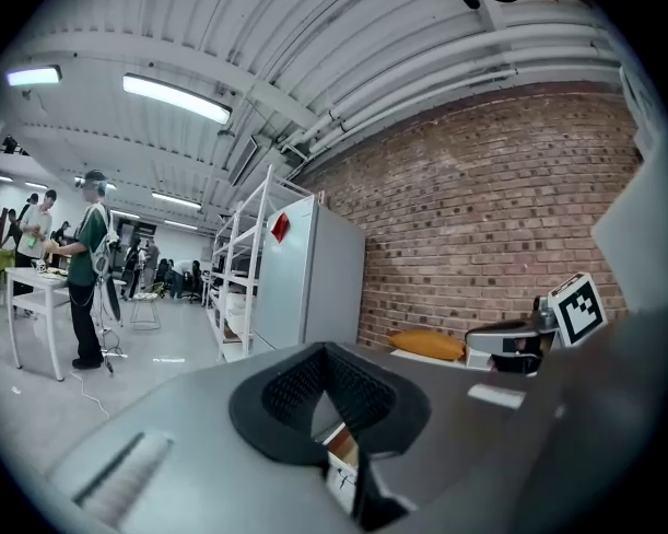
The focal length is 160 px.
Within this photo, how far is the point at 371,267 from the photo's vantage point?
1.22m

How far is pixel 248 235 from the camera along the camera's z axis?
1.30 meters

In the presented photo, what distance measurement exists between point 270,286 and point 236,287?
5.703ft

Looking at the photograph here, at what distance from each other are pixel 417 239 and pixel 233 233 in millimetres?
1921

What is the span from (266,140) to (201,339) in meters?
2.85

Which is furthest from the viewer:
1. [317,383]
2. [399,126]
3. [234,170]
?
[234,170]

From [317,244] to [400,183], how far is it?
0.84 metres

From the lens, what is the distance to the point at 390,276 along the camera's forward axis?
1.10m

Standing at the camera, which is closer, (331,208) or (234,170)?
(331,208)

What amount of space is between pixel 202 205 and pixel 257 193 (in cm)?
331.6

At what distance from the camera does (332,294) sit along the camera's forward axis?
91.9cm

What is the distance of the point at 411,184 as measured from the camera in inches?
42.11

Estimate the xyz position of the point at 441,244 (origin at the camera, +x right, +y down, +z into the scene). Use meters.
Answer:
(0.647, -0.133, 0.904)

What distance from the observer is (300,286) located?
0.76 m

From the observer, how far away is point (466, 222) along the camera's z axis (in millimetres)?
812

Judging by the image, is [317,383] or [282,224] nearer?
[317,383]

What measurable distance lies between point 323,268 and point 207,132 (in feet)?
8.44

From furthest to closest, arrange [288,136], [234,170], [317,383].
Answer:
[234,170] > [288,136] > [317,383]

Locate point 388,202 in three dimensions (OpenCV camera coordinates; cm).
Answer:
(42.0, -48.5, 118.4)

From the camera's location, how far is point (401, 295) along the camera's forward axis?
103.0cm

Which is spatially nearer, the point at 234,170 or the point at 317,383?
the point at 317,383

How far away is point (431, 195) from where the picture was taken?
965 mm

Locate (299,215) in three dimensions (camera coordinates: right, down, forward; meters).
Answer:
(-0.188, -0.282, 0.855)
